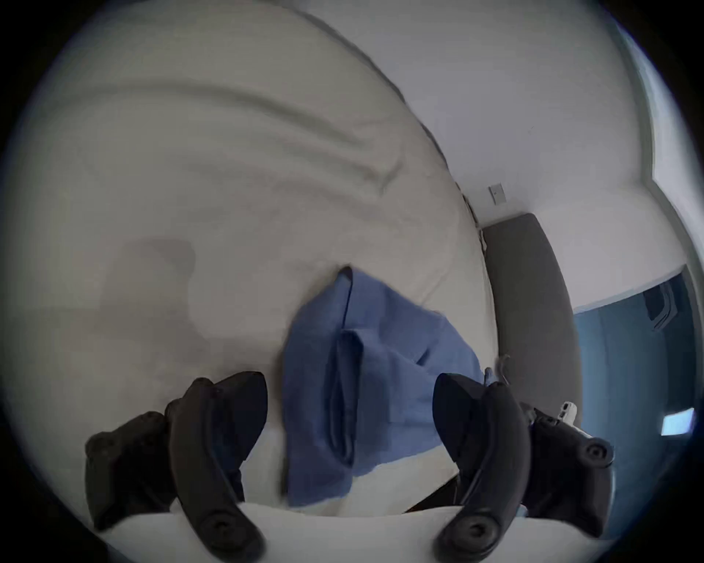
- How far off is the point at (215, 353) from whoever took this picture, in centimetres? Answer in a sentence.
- The z-distance from the camera to the point at (215, 353) is 9.2cm.
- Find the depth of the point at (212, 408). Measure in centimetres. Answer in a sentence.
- Relative to the camera, the point at (212, 408) sits at a depth of 5.1cm.
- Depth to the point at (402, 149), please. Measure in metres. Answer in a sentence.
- The z-distance from the camera to the point at (402, 149) is 0.436m.
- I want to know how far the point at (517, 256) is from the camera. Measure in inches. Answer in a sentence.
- The camera is separated from the point at (517, 256) by 41.9in.
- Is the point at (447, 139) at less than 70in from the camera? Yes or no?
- yes
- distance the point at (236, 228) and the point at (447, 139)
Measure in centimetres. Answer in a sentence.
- Measured point to point, the point at (236, 228) and the point at (447, 139) are 132.7cm apart.
